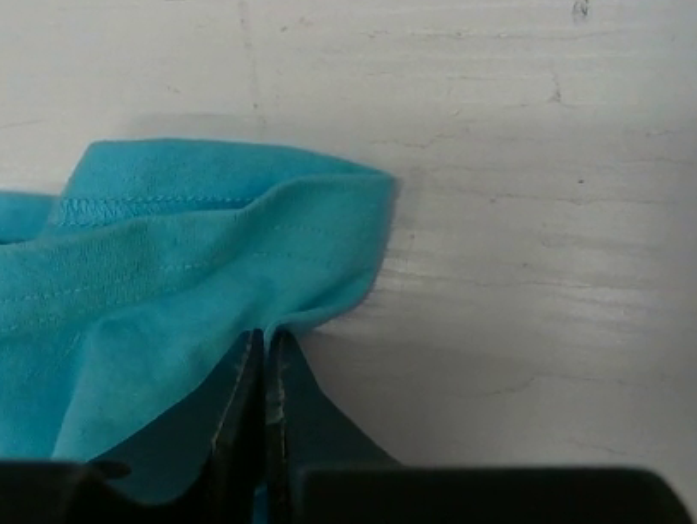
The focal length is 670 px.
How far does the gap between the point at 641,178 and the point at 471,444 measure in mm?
63

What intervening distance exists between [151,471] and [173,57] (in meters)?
0.110

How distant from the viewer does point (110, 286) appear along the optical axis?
5.85 inches

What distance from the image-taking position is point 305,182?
144mm

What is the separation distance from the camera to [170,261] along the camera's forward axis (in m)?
0.148

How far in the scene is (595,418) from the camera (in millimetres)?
138

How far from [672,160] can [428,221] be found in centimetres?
4.8

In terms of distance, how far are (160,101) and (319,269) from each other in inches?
2.19

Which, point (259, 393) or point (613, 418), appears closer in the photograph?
point (259, 393)

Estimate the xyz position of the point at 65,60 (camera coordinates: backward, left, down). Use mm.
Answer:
(-160, 69, -50)

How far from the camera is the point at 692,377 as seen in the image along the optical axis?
135 mm

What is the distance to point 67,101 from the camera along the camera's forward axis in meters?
0.160

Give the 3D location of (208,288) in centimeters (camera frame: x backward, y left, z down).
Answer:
(-14.9, 3.2, 0.6)

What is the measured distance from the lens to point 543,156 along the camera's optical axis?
0.460 ft

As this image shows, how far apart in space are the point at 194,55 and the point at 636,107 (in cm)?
9.6

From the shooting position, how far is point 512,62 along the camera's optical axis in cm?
14.2

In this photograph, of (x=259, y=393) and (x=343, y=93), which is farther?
(x=343, y=93)

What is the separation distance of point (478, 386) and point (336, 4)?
8.8 cm

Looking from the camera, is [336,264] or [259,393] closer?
[259,393]

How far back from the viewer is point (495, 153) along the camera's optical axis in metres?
0.142

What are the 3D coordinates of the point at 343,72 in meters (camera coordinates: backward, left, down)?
(-0.148, 0.001, -0.041)
